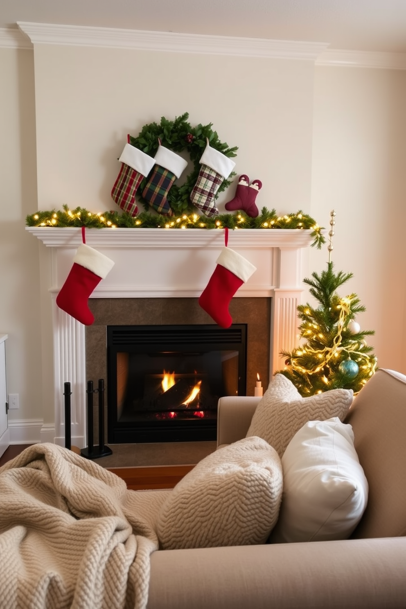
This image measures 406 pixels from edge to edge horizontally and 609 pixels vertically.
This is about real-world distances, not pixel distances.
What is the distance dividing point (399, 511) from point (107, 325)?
2250 millimetres

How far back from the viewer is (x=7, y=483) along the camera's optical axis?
136 cm

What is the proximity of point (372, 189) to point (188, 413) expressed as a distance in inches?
74.1

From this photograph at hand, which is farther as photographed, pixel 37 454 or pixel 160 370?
pixel 160 370

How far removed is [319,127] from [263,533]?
276cm

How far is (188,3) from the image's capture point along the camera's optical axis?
2.55 metres

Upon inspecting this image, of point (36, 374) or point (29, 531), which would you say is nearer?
point (29, 531)

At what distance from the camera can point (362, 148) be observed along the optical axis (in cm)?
331

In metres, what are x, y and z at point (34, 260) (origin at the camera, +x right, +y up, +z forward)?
(-1.02, 0.27, 3.13)

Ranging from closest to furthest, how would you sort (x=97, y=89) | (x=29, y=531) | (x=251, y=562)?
(x=251, y=562) < (x=29, y=531) < (x=97, y=89)

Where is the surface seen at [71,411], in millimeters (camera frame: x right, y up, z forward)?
(-793, -645, 3105)

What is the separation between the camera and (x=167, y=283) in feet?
10.2

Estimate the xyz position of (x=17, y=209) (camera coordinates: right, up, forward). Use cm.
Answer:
(-111, 57, 309)

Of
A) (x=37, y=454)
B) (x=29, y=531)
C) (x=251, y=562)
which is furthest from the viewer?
(x=37, y=454)

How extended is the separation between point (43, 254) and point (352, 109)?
213 centimetres

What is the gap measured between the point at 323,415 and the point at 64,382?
1.89 meters

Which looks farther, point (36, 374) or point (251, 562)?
point (36, 374)

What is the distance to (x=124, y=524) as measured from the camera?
3.71ft

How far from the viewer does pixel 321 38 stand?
2.98 meters

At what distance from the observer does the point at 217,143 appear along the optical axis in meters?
2.99

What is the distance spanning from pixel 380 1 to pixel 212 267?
1612 mm

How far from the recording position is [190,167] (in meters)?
3.09

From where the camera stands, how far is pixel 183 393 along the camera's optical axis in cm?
333
